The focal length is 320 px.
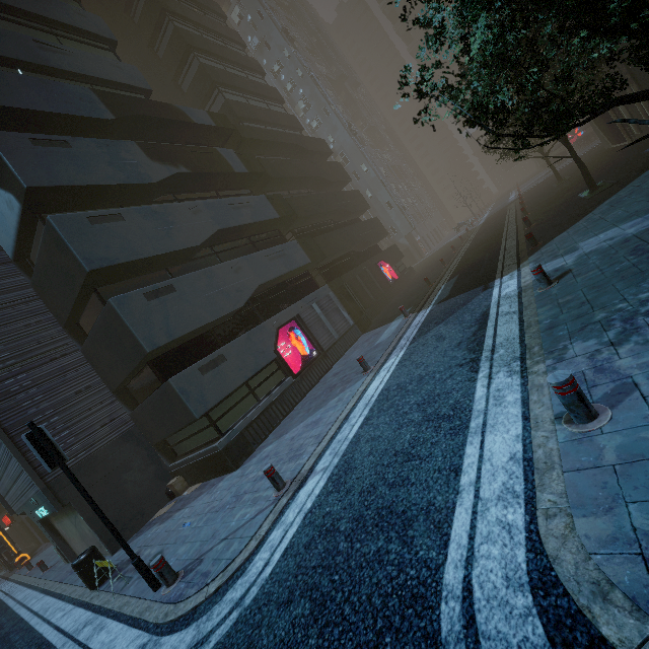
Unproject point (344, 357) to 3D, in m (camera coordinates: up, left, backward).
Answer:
(-1.59, -0.95, -15.64)

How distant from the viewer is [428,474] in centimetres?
436

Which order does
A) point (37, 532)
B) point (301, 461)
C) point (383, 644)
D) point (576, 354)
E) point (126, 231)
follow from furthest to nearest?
1. point (37, 532)
2. point (126, 231)
3. point (301, 461)
4. point (576, 354)
5. point (383, 644)

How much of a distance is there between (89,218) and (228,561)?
10798mm

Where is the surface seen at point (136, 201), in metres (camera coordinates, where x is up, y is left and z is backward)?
(5.05, 7.70, -13.29)

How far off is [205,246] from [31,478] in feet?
33.7

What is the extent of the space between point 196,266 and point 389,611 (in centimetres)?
1390

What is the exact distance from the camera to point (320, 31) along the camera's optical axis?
58375mm

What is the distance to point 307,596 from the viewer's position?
378 cm

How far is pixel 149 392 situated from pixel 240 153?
13661mm

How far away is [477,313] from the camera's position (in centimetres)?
907

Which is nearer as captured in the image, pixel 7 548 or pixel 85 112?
pixel 85 112

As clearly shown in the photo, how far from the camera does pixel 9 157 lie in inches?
378

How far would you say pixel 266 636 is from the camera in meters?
3.65

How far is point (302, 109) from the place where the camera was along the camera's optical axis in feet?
147

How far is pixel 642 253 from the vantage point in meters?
6.02

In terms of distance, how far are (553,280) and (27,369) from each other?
51.9ft

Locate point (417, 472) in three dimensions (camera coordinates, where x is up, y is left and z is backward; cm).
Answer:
(-207, -130, -455)

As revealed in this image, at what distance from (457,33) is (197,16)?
3214 cm

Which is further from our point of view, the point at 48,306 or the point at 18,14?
the point at 18,14

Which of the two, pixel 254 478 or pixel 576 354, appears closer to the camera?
pixel 576 354

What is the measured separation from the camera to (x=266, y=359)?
12.9 metres

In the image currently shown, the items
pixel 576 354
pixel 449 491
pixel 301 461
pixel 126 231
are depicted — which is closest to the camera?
pixel 449 491
